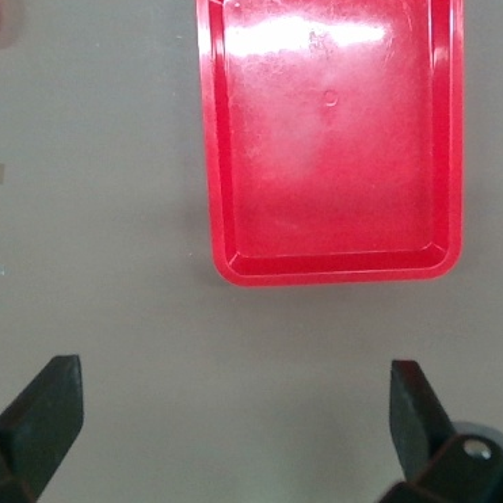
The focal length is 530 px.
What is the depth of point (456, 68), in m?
0.52
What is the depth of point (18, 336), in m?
0.60
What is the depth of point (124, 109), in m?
0.56
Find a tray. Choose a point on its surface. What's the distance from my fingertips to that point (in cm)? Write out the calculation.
Where the fingertips would meet: at (241, 370), depth: about 16.4 cm
Tray: at (331, 56), depth: about 54.7 cm
Ahead = object depth - fingertip depth = 54.7 - 16.4 = 38.3 cm
Right of the fingertips: about 6.9 cm
Down from the fingertips: about -18.8 cm
Straight-line distance = sqrt(ahead^2 + right^2 + down^2) = sqrt(38.3^2 + 6.9^2 + (-18.8)^2) = 43.2 cm
